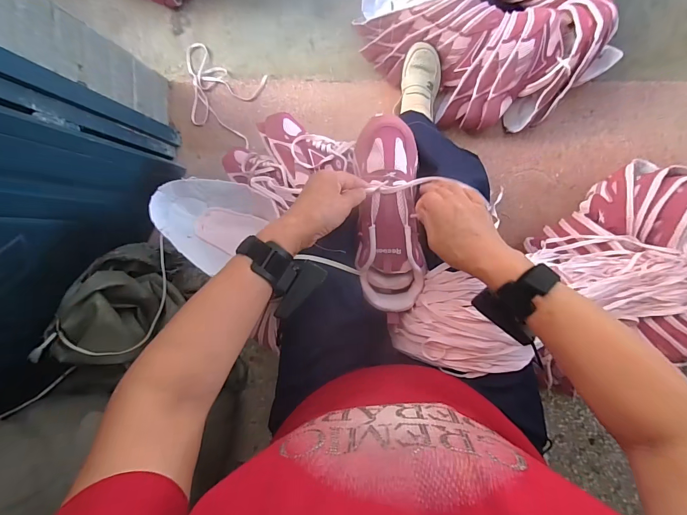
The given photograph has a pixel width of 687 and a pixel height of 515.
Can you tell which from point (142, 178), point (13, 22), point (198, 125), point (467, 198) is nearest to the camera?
point (467, 198)

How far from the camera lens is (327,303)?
476 millimetres

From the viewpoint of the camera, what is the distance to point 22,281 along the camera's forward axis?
2.424ft

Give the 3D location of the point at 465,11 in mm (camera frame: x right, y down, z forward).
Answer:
(262, -526, 769)

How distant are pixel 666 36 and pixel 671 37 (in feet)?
0.04

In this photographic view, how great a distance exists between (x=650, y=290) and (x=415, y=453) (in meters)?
0.70

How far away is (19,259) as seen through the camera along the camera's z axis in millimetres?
713

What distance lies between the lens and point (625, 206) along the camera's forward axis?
0.70 metres

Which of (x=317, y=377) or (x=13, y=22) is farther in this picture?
(x=13, y=22)

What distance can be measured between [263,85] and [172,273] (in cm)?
54.1

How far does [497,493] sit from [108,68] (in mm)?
992

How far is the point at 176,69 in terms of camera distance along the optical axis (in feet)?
3.25

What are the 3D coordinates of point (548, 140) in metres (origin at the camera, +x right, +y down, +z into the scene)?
(0.483, -0.275, 0.846)

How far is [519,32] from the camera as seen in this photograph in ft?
2.39

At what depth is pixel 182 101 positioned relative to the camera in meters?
0.96

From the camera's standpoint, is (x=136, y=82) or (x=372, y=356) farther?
(x=136, y=82)

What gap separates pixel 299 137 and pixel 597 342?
1.866 feet

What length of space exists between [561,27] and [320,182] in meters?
0.74

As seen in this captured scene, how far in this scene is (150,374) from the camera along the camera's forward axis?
0.29m

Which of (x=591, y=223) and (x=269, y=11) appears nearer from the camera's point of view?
(x=591, y=223)

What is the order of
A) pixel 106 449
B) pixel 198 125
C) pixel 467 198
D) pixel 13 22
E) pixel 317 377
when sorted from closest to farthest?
pixel 106 449, pixel 467 198, pixel 317 377, pixel 13 22, pixel 198 125

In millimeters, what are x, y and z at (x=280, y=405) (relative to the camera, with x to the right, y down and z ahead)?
(-89, 209, 507)

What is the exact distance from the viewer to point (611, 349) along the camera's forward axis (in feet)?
0.92
